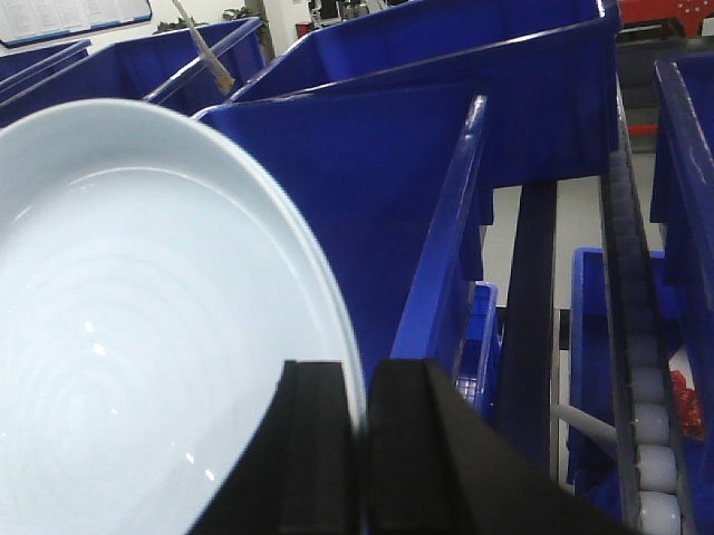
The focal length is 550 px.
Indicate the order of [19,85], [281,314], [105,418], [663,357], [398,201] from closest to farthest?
[281,314] → [105,418] → [663,357] → [398,201] → [19,85]

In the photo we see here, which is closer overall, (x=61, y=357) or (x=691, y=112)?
(x=61, y=357)

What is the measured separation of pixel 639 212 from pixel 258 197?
583mm

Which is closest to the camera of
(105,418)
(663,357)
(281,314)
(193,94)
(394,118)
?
(281,314)

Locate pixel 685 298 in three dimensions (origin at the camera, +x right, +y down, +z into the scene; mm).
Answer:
(262, 38, 442)

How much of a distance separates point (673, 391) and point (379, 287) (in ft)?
0.918

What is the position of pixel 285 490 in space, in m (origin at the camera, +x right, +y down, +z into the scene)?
(-0.010, 0.033, 0.076)

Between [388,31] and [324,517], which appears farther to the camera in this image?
[388,31]

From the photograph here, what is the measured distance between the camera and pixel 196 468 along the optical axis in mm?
153

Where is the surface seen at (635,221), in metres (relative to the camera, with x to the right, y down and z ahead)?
(0.306, -0.032, 0.607)

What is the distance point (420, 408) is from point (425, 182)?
1.816 feet

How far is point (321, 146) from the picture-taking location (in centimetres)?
65.6

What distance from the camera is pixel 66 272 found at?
173 mm

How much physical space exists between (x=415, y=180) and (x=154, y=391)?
508 millimetres

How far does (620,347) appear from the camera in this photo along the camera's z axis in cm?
48.5

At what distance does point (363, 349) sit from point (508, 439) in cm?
16.7

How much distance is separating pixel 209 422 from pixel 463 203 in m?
0.272

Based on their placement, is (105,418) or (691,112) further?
(691,112)

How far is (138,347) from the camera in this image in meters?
0.166

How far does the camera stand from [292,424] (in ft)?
0.300

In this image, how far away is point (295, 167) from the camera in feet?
2.251

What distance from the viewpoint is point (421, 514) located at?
73mm

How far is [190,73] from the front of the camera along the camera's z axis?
0.858 meters
